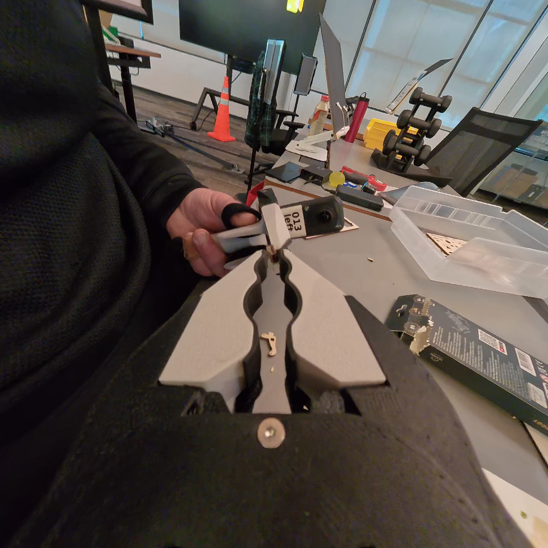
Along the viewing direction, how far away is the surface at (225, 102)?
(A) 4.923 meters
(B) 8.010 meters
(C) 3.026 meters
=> C
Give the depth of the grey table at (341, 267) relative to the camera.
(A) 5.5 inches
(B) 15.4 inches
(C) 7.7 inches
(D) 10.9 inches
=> B
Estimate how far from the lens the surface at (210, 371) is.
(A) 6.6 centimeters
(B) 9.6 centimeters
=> A
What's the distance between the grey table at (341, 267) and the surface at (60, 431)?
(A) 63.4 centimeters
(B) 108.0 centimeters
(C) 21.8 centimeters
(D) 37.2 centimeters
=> D
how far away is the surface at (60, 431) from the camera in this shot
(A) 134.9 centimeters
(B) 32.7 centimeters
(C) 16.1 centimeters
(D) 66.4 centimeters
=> C
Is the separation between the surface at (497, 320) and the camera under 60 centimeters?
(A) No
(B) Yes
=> B
